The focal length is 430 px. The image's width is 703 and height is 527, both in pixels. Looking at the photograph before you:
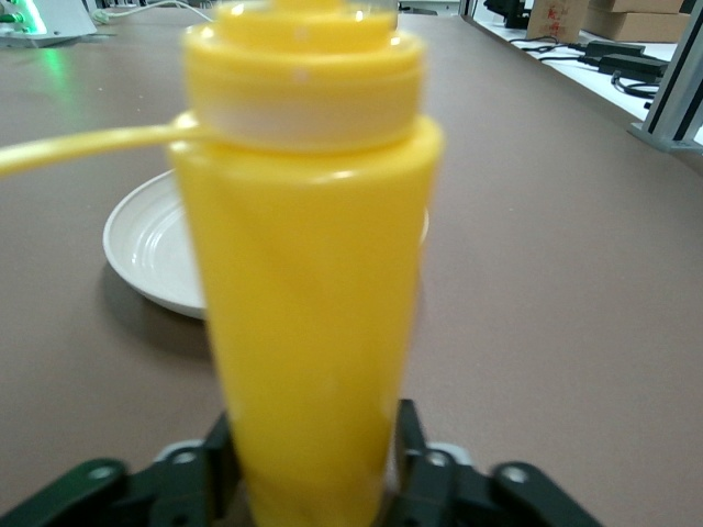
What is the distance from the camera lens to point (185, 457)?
0.376ft

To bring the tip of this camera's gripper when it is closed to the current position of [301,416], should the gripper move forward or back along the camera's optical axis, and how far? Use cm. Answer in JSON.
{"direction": "back", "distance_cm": 6.1}

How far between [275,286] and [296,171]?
0.89 inches

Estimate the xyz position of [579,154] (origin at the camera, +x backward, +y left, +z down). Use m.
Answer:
(-0.434, -0.231, -0.114)

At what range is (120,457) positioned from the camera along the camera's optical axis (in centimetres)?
16.4

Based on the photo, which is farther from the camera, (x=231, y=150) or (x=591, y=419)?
(x=591, y=419)

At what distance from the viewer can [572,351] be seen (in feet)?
0.70

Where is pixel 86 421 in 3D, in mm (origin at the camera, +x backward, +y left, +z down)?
(-176, 112, 65)

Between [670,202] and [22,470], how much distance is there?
45.4 centimetres

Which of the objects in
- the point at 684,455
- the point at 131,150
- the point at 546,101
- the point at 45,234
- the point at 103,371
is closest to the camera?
the point at 684,455

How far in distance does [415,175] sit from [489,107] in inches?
20.82

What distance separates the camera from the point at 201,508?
0.291ft

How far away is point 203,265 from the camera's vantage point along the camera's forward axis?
3.54 inches

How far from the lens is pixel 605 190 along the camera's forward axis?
1.209 feet

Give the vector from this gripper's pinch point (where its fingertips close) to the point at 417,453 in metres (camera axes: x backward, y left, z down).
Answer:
(0.046, -0.029, -0.007)

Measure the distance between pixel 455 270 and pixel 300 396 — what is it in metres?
0.19

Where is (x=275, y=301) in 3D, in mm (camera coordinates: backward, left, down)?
(-85, 16, 7)

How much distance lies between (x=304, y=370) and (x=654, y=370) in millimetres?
196

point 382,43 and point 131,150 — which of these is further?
point 131,150

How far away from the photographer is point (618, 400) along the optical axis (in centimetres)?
19.2

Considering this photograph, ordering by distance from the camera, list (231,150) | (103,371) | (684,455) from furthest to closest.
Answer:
(103,371) > (684,455) > (231,150)

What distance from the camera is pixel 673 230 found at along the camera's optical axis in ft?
1.04

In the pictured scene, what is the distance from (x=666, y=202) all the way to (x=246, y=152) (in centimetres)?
39.4

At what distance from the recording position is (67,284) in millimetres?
247

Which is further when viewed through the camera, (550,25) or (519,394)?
(550,25)

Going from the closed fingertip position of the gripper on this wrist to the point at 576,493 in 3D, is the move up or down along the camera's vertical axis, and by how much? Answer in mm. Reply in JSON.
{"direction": "down", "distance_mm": 26}

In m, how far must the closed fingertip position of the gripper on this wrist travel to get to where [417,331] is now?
0.08
